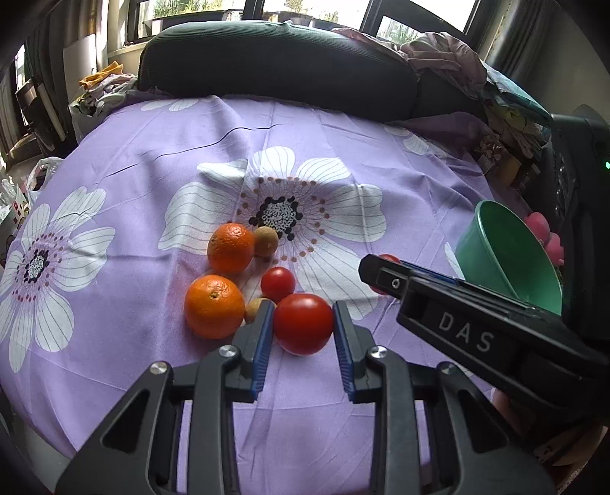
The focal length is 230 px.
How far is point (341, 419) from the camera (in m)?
0.135
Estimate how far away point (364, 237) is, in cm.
24.3
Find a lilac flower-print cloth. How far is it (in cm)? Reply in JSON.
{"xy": [106, 255], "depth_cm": 17.2}
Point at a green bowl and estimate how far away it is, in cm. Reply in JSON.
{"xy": [498, 245], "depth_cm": 28.0}
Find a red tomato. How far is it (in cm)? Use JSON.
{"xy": [304, 322], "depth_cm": 11.1}
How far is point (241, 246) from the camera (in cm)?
17.8
